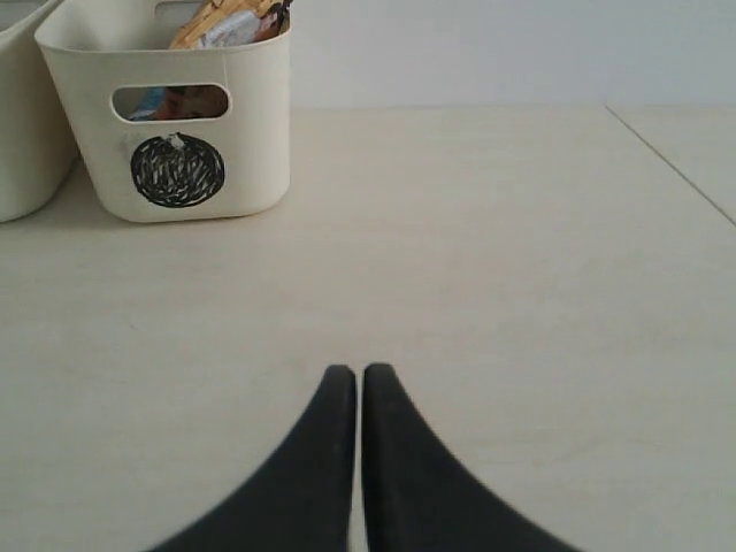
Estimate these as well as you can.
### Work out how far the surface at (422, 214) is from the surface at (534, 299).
12.8 cm

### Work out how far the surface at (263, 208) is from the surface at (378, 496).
40.1 cm

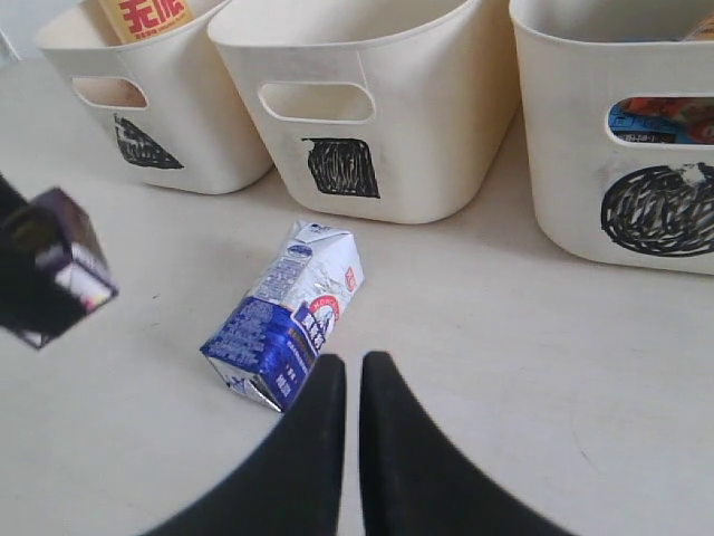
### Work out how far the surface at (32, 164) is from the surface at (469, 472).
67.8 cm

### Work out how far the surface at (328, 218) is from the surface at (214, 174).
11.1 cm

